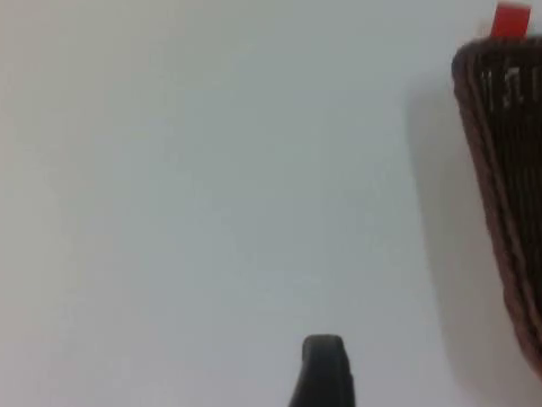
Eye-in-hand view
(1) Compared with the spot at (472, 8), is the spot at (133, 178) closer to the camera?
A. No B. Yes
Solution: B. Yes
(2) distance from camera to the spot at (345, 68)?
A. 91.6 cm B. 41.6 cm C. 61.8 cm
Solution: C. 61.8 cm
(3) Check: the spot at (273, 353) nearer than 30 cm to camera?
A. Yes B. No
Solution: B. No
(4) How much distance separates the camera from the spot at (269, 375)?
A. 42.8 cm B. 22.7 cm C. 80.7 cm D. 12.1 cm
Solution: A. 42.8 cm
(5) What distance separates the spot at (234, 356) from the camera?
A. 76.1 cm B. 43.7 cm C. 25.1 cm
Solution: B. 43.7 cm
(6) Along the viewing direction, how far away is the spot at (286, 325)?
A. 45.1 cm B. 13.0 cm C. 24.2 cm D. 84.0 cm
Solution: A. 45.1 cm
(7) Compute the norm of the vector from the spot at (269, 375) to the spot at (345, 68).
A. 20.4 cm B. 30.3 cm
Solution: B. 30.3 cm
